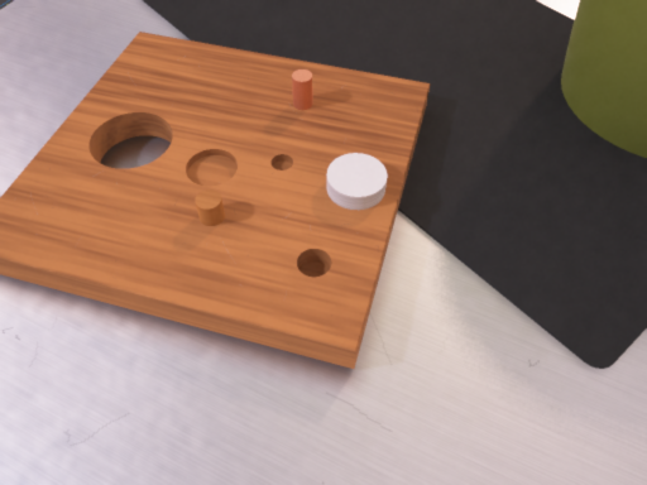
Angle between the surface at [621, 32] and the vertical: 4°
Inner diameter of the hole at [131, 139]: 42 millimetres
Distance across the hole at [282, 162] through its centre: 11 millimetres
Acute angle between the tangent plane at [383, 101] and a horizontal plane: 0°
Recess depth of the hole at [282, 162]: 5 millimetres
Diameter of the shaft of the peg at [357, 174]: 28 millimetres
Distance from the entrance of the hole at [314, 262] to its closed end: 10 millimetres
